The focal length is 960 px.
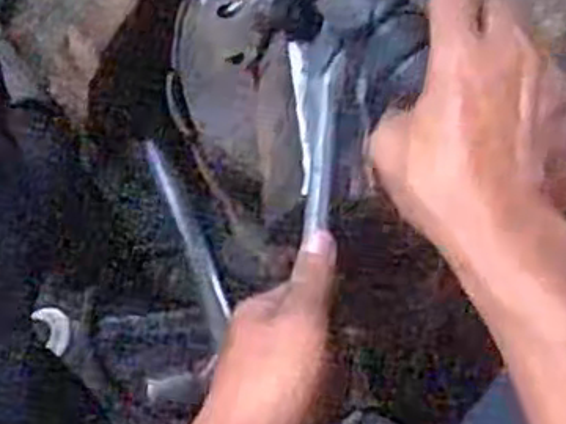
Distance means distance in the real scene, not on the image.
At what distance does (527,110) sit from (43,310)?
21.37 inches

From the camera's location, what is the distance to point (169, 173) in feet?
2.826

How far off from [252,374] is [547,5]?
0.628 meters

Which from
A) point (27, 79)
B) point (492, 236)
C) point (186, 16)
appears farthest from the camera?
point (27, 79)

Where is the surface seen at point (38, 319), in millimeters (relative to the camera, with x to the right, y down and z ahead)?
(-215, 95, 843)

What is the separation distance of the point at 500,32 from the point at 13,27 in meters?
0.548

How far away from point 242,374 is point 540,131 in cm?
16.9

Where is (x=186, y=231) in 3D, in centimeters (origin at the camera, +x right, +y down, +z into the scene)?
(-8.7, 1.8, 86.1)

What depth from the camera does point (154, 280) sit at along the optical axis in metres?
0.864

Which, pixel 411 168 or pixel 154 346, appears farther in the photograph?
pixel 154 346

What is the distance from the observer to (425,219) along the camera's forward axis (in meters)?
0.424

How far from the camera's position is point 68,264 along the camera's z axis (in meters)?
0.852

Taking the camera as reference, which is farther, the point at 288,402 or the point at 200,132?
the point at 200,132

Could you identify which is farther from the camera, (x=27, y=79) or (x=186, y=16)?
(x=27, y=79)

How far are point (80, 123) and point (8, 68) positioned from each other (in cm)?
8.2

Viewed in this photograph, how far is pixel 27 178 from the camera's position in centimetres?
83.9

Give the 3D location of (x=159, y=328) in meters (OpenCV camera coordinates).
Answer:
(-0.110, 0.104, 0.861)

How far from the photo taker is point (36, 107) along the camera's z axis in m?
0.835

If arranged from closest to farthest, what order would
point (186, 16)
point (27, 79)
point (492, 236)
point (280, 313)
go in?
1. point (492, 236)
2. point (280, 313)
3. point (186, 16)
4. point (27, 79)

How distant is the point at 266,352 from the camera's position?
441mm

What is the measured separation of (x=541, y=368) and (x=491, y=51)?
14.0 centimetres

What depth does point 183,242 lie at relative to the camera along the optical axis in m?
0.861

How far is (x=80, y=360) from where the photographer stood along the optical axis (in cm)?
85.0
